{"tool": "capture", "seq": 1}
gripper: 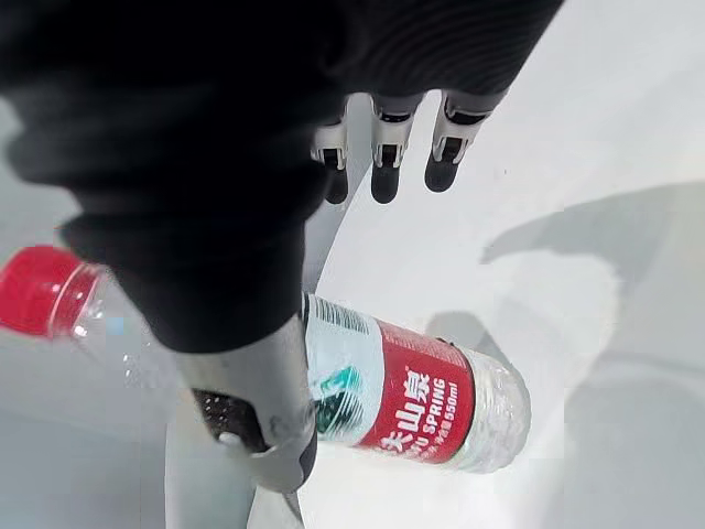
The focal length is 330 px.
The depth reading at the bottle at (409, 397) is 134 millimeters.
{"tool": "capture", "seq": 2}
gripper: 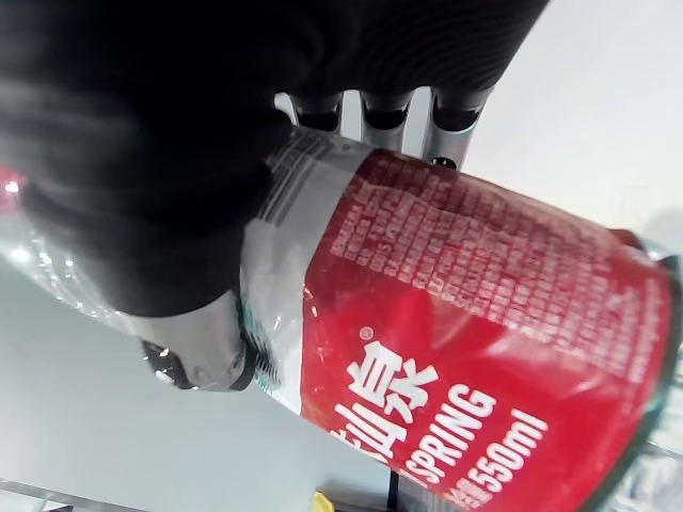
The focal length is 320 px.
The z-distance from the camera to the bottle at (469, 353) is 66 millimeters.
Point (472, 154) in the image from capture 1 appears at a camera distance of 320 millimeters.
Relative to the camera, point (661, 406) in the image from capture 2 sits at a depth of 60 millimeters.
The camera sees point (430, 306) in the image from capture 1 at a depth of 280 millimeters.
